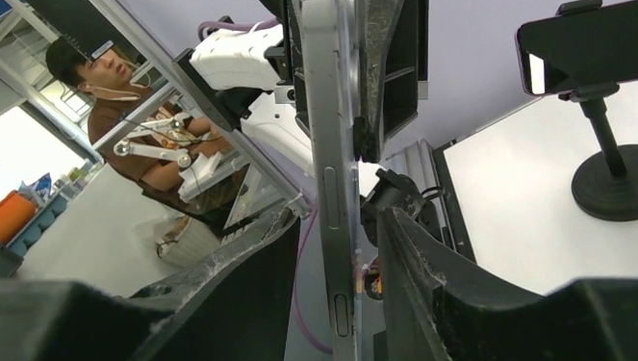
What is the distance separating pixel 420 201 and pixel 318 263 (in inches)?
11.31

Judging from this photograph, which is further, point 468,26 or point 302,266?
point 302,266

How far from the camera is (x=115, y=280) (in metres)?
2.581

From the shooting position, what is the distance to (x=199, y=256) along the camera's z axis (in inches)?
113.02

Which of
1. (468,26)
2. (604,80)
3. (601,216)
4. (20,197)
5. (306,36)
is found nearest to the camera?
(306,36)

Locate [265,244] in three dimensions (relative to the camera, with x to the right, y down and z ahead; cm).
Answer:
(-1.3, 1.5, 10.1)

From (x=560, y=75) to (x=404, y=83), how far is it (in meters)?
0.262

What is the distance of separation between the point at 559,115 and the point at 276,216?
647mm

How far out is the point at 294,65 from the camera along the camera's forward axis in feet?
0.665

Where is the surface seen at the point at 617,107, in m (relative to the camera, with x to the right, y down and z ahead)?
(0.431, -0.105, 0.565)

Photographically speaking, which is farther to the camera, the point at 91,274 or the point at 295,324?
the point at 91,274

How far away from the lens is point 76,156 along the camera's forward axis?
2.949 m

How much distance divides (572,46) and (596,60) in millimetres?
24

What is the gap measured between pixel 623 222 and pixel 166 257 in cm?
272.1

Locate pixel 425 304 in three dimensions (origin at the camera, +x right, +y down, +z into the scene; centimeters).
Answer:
(1.7, 2.0, 6.7)

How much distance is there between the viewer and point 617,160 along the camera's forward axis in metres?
0.454

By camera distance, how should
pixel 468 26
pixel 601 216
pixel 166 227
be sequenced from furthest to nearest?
pixel 166 227 → pixel 468 26 → pixel 601 216

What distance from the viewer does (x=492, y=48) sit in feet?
2.290

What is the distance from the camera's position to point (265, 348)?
8.6 cm

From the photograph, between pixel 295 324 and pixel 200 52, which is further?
pixel 295 324

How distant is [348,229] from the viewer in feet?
0.336

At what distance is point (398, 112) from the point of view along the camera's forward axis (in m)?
0.192

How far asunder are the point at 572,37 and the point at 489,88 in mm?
395
